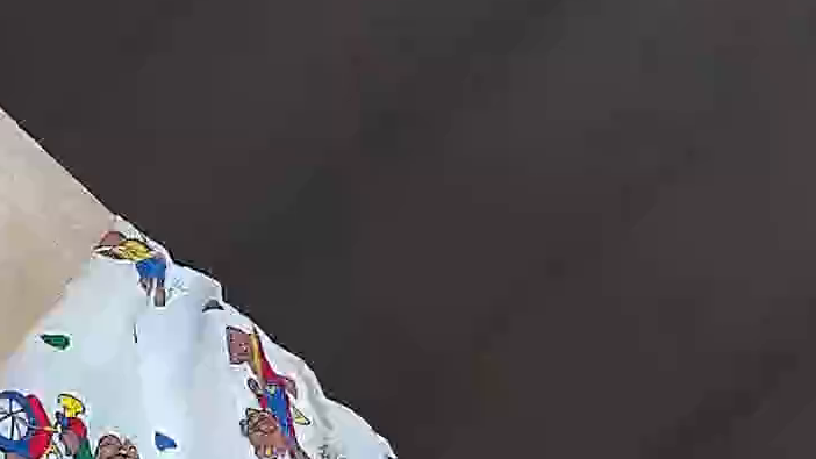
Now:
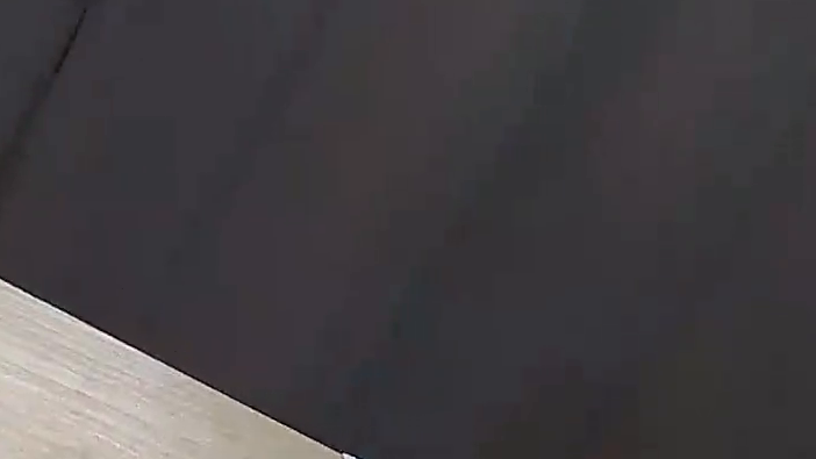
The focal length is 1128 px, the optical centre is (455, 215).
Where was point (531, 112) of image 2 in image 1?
[443, 57]
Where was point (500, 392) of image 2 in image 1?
[341, 325]
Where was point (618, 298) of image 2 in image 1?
[479, 263]
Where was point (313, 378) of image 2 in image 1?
hidden
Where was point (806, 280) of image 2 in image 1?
[663, 294]
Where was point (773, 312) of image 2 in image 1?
[624, 317]
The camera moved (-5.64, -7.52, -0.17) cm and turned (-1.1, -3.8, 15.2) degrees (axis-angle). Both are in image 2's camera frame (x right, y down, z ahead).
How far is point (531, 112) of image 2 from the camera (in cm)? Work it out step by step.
Match in image 1: (443, 57)
Lens distortion: small
With the camera's turn undone = (443, 57) rotated by (1.1, 3.8, -15.2) degrees = (473, 34)
Disparity in y = 34 - 112 = -78 px
Pixels from centre = 34 - 215 = -181 px
Depth = (focal length × move down - pixels from centre × move ahead) / disparity = (1128 × (-7.52) - (-181) × (-0.17)) / (-78) = (-8482.56 - 30.77) / (-78) = -8513.33 / (-78) = 109.1 cm
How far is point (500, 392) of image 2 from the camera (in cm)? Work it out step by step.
Match in image 1: (341, 325)
Lens distortion: small
With the camera's turn undone = (341, 325) rotated by (1.1, 3.8, -15.2) degrees = (445, 319)
Disparity in y = 319 - 392 = -73 px
Pixels from centre = 319 - 215 = 104 px
Depth = (focal length × move down - pixels from centre × move ahead) / disparity = (1128 × (-7.52) - 104 × (-0.17)) / (-73) = (-8482.56 - (-17.68)) / (-73) = -8464.88 / (-73) = 116.0 cm
